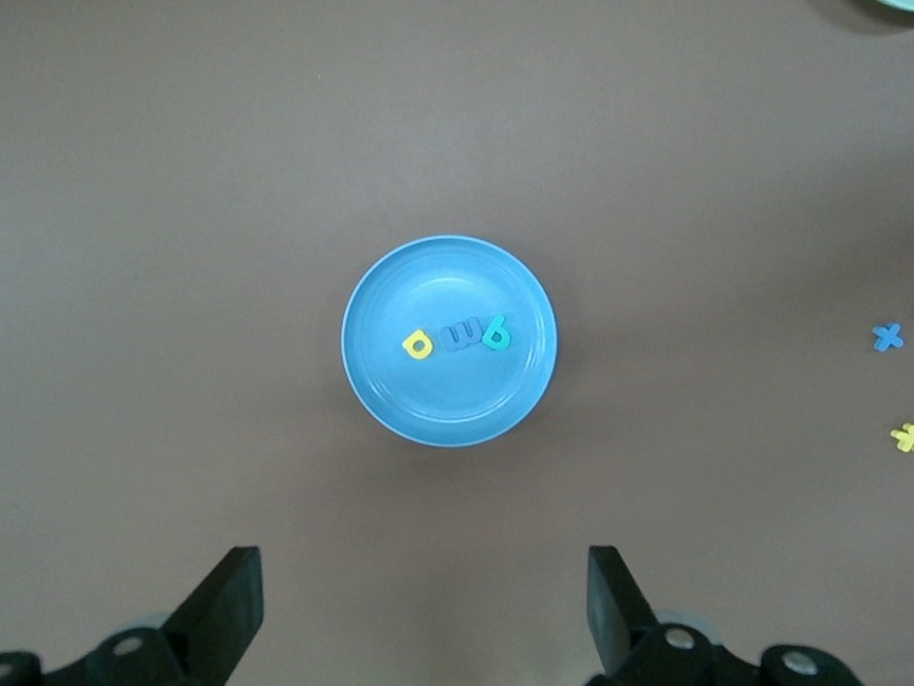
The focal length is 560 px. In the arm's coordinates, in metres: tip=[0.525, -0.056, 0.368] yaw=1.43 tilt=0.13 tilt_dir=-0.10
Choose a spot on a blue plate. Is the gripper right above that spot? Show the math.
Blue plate: at (449, 322)
Spot straight below the gripper: (448, 331)
Error right in the picture ≈ 0.000 m
Error up in the picture ≈ 0.008 m
Picture right, in the arm's axes = (cos(yaw), sin(yaw)) = (cos(1.43), sin(1.43)) = (0.140, 0.990)
Picture up, in the arm's axes = (-sin(yaw), cos(yaw)) = (-0.990, 0.140)
Move = error right × picture right + error up × picture up = 0.000 × (0.140, 0.990) + 0.008 × (-0.990, 0.140) = (-0.008, 0.001) m
New position = tip + move = (0.525, -0.056) + (-0.008, 0.001) = (0.517, -0.055) m
Length of the move = √((-0.008)² + 0.001²) = 0.008 m
Lined up (within 0.02 m)? 0.008 < 0.02, so yes
